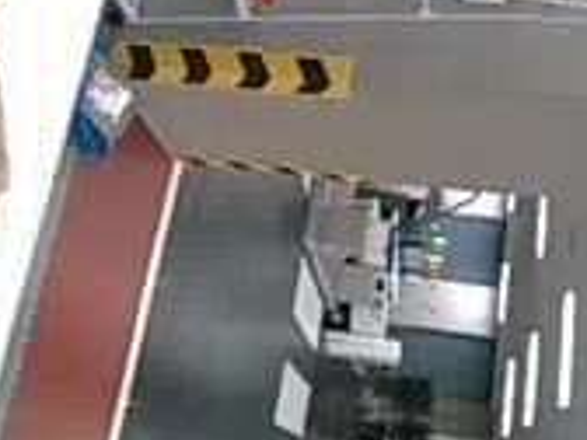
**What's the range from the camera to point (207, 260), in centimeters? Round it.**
about 399 centimeters

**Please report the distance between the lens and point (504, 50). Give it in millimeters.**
about 2237 millimeters

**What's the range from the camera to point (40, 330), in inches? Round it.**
about 89 inches

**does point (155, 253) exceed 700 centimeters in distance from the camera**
no

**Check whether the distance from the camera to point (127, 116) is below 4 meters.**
yes

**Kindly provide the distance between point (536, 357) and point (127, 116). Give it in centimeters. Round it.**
about 882 centimeters

